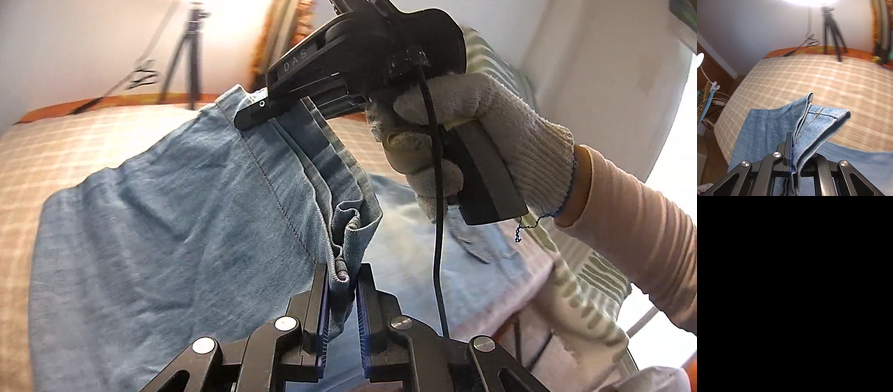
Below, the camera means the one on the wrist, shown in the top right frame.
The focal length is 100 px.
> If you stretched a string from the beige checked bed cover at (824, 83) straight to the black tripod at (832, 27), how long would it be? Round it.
My estimate is 20 cm.
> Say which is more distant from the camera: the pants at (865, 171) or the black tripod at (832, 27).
Probably the black tripod.
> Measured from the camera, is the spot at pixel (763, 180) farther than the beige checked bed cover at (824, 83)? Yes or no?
No
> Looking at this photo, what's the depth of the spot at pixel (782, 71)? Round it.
It's 41 cm away.
